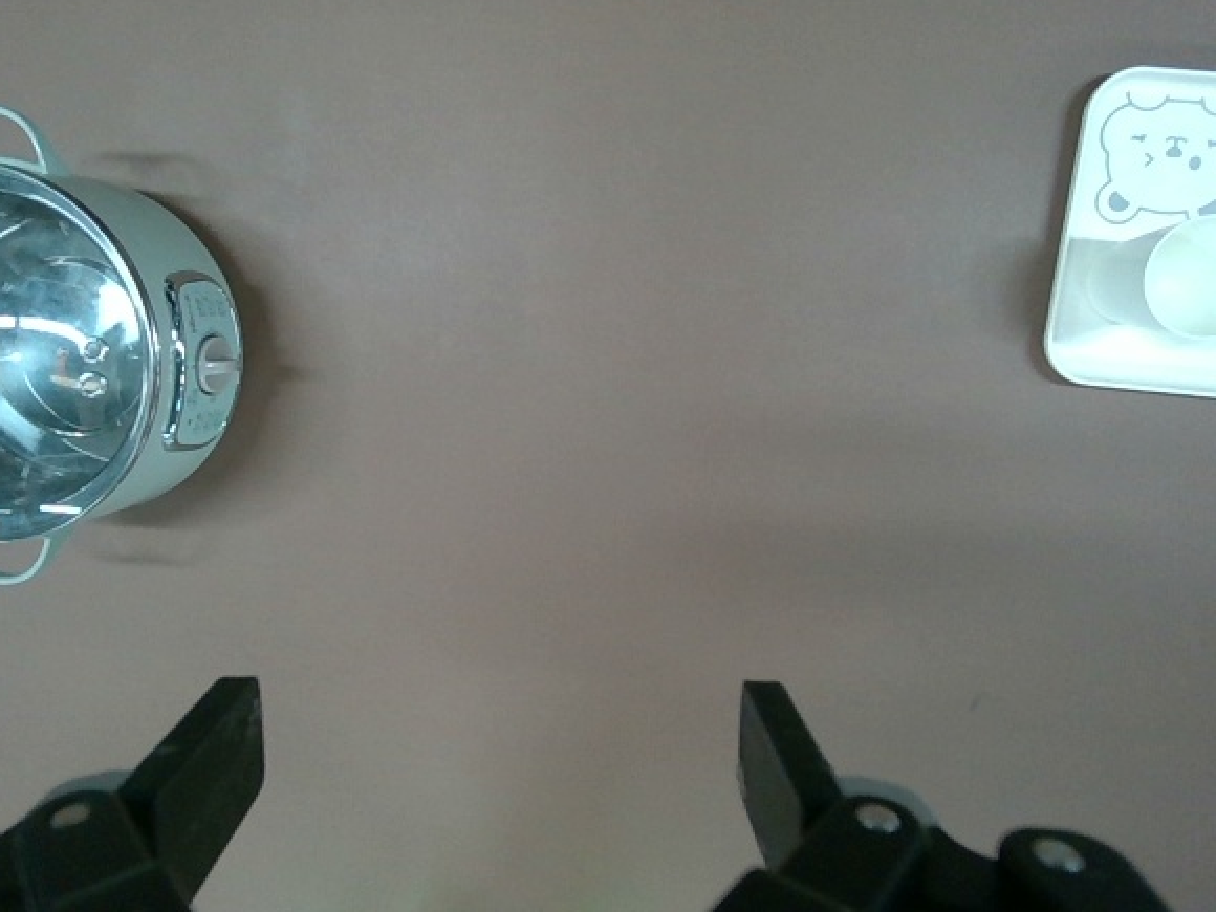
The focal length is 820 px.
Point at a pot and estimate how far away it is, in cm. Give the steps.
Pixel: (57, 336)
Opposite edges: (57, 158), (57, 550)
Apparent size = 550 - 158 = 392 px
Actual size ≈ 25.7 cm
Depth = focal length · actual size / apparent size = 820 · 25.7 / 392 = 53.8 cm
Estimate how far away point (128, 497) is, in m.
0.553
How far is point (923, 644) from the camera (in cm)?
62.7
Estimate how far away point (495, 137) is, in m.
0.600
